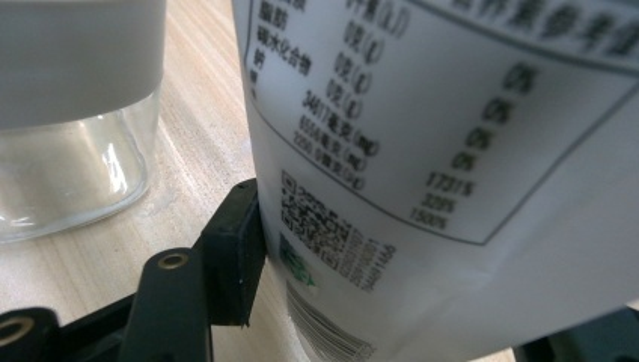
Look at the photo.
Where in the image can you see the pouch?
=> 451,150
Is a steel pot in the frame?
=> no
